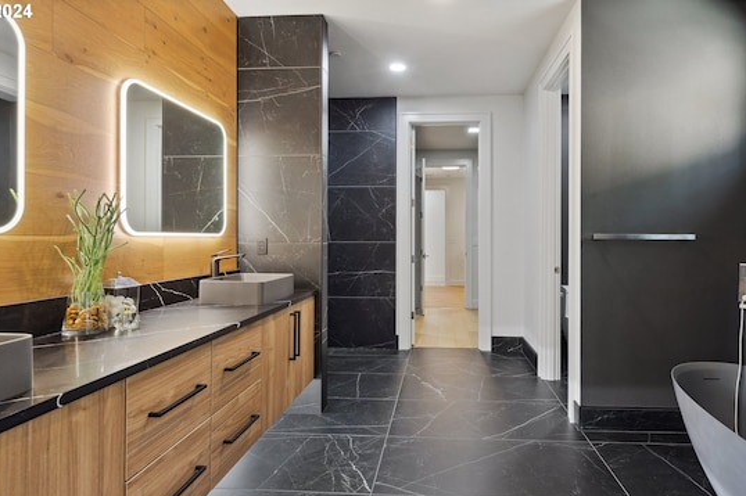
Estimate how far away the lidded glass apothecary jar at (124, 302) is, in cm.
180.3
